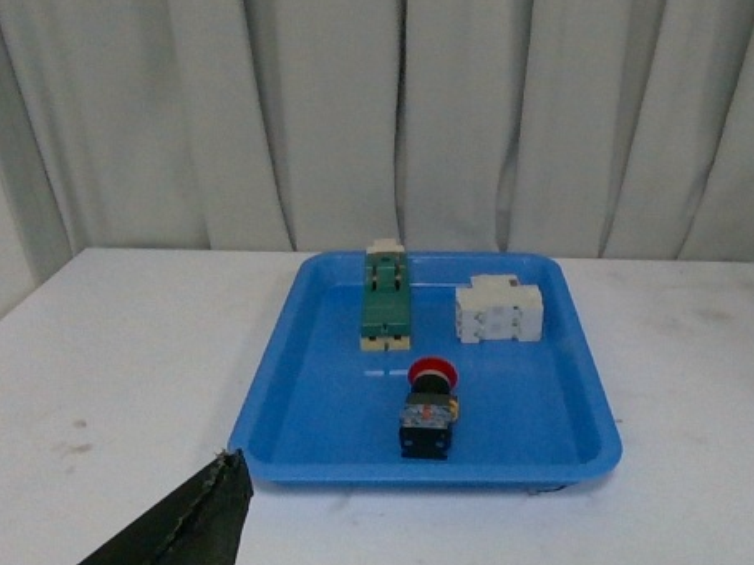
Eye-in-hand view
lateral gap from the jaws to the button at (431, 406) (cm; count right as positive) = -1.9
the button at (431, 406) offset from fingertips along pointing direction (cm) = 30.1
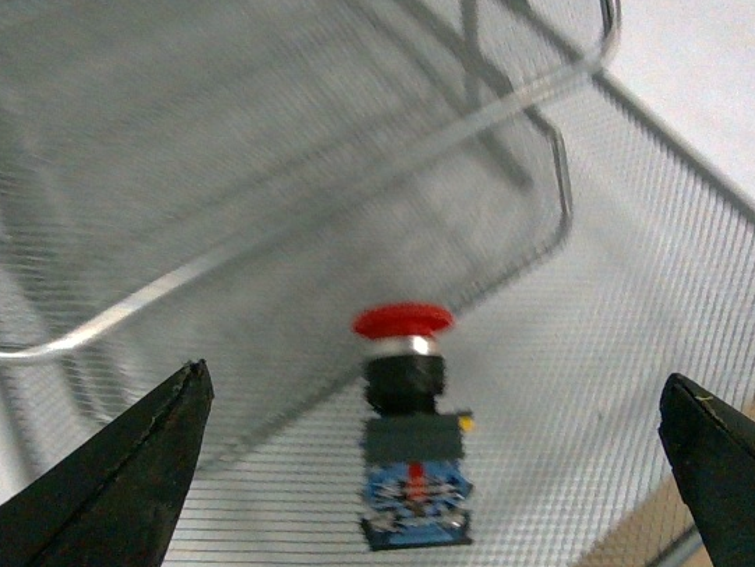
the button at (410, 444) offset from fingertips along pointing direction (cm) = 4.4
